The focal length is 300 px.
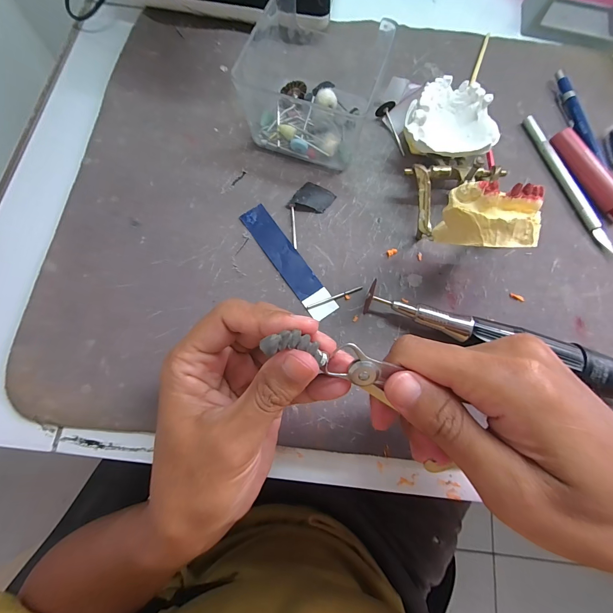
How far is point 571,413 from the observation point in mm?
109

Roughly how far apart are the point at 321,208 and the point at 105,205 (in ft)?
0.56

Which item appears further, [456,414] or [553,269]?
[553,269]

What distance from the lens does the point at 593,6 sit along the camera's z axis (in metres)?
0.31

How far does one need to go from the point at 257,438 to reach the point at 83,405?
0.14 metres

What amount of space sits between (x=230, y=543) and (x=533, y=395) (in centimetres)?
40.8

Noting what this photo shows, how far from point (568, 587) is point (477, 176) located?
1.30 m

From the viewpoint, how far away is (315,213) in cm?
24.2

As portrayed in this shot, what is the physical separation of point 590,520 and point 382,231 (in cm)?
19.3

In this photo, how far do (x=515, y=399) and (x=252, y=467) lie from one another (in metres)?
0.11

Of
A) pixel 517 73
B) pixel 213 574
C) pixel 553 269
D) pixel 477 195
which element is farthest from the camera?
pixel 213 574

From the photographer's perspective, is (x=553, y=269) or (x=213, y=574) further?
(x=213, y=574)

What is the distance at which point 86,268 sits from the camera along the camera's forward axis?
0.729 feet

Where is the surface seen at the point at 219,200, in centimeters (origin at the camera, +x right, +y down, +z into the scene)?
(-7.0, -8.6, 24.2)

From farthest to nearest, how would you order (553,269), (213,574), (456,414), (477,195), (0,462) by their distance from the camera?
(0,462) → (213,574) → (553,269) → (477,195) → (456,414)

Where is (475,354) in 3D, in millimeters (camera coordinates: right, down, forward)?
(69, 19, 125)

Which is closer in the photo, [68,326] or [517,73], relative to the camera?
[68,326]

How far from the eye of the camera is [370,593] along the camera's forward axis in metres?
0.34

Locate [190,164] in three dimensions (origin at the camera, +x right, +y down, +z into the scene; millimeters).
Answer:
(-97, -120, 251)

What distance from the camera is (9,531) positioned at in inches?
18.44

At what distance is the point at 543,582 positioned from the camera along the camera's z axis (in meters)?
0.96

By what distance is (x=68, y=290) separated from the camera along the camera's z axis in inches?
8.52

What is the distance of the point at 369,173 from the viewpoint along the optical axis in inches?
9.97
